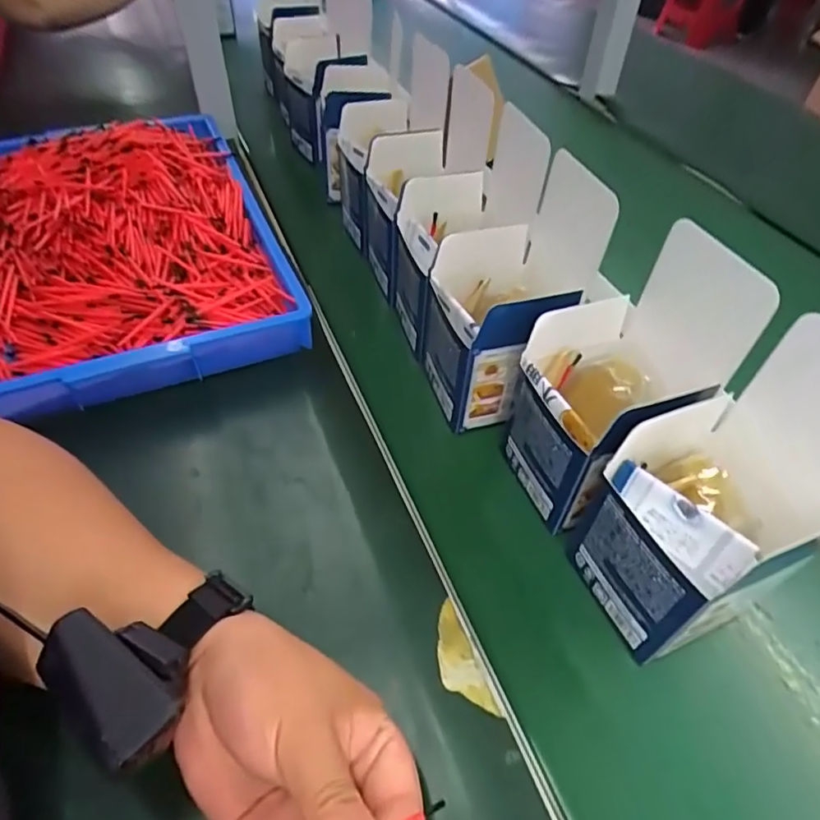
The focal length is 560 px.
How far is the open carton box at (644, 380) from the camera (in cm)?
36.9
